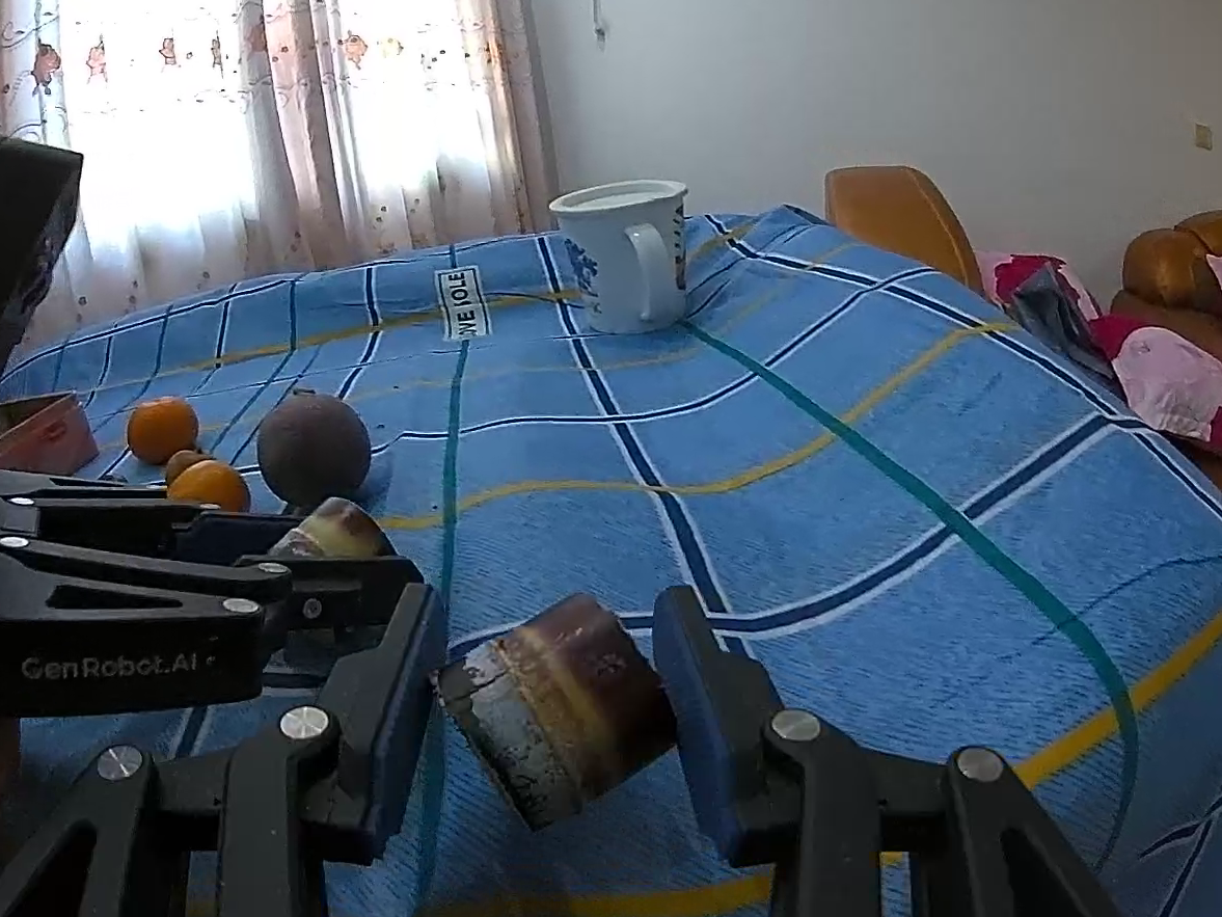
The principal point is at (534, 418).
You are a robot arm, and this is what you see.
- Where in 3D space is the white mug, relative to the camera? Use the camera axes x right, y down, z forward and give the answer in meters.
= (0.055, -0.130, 0.404)
